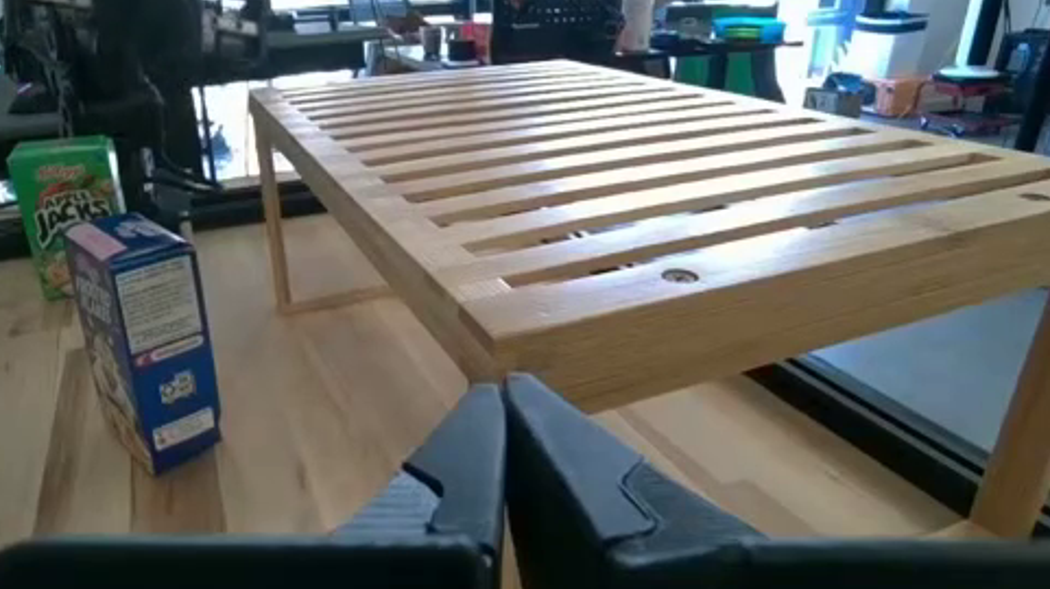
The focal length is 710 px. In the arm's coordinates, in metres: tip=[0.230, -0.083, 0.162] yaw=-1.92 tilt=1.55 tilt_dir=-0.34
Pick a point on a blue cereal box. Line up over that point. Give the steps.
Blue cereal box: at (134, 269)
Going straight down, the gripper lands: below the picture
Error right in the picture ≈ -0.158 m
Error up in the picture ≈ 0.217 m
Picture right, in the arm's axes = (cos(yaw), sin(yaw)) = (cos(-1.92), sin(-1.92)) = (-0.342, -0.940)
Picture up, in the arm's axes = (-sin(yaw), cos(yaw)) = (0.940, -0.342)
Move = error right * picture right + error up * picture up = -0.158 * (-0.342, -0.940) + 0.217 * (0.940, -0.342) = (0.258, 0.074) m
New position = tip + move = (0.230, -0.083) + (0.258, 0.074) = (0.488, -0.009) m
Length of the move = sqrt(0.258^2 + 0.074^2) = 0.268 m
Lined up before the move (within 0.02 m)? 0.268 >= 0.02, so no
